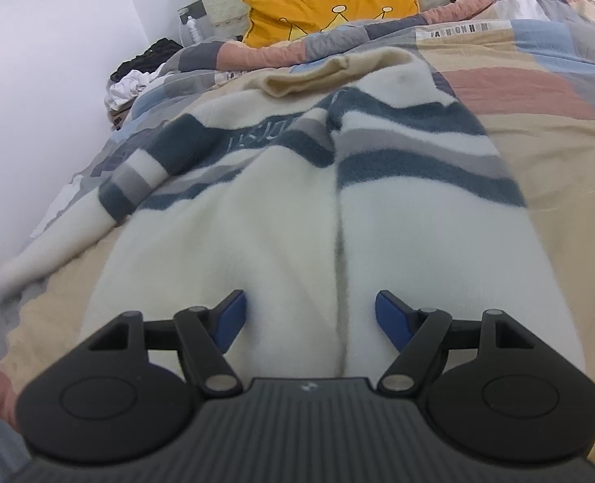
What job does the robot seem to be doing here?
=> Folding a sweater
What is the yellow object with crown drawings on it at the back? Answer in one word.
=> Pillow
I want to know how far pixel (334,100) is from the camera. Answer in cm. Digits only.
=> 35.3
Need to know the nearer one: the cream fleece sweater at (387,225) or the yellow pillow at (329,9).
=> cream fleece sweater
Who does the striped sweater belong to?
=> The photo doesn't show who owns the sweater, so I can't tell.
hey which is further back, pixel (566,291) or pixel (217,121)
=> pixel (217,121)
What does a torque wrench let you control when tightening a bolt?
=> The tightening torque
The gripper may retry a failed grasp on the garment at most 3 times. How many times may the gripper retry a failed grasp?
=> It may retry a failed grasp at most 3 times.
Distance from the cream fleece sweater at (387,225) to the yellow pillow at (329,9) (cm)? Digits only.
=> 96.2
